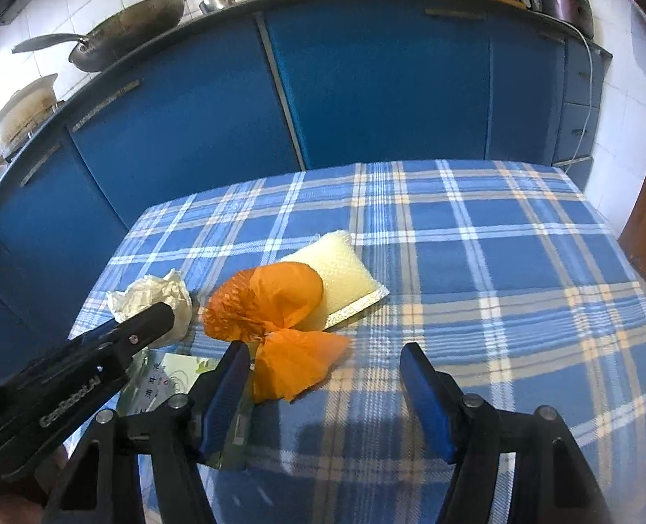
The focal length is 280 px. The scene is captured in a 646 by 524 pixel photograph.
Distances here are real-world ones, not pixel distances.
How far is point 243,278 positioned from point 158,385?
8.2 cm

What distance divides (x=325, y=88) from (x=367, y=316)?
41.1 centimetres

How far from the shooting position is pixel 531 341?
117 mm

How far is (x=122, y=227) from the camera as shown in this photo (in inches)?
17.65

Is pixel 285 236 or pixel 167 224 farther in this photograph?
pixel 167 224

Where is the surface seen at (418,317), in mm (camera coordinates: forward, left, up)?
(148, -55, -31)

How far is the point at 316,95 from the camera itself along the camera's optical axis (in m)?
0.408

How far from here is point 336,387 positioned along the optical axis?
0.131 metres

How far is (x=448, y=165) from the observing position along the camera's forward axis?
0.815 ft

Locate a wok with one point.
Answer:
(121, 14)

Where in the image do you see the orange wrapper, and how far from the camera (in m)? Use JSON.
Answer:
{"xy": [274, 318], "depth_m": 0.128}

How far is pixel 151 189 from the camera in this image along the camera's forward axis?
42.7cm

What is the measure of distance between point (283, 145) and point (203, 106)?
0.531 feet

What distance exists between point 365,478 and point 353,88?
0.515 m

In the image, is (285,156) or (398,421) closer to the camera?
(398,421)

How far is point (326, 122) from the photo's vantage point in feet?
1.468

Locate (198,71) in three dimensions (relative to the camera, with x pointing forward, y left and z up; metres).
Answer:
(0.324, 0.195, 0.302)

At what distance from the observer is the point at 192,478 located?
0.149 ft

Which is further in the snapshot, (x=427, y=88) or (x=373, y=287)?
(x=427, y=88)
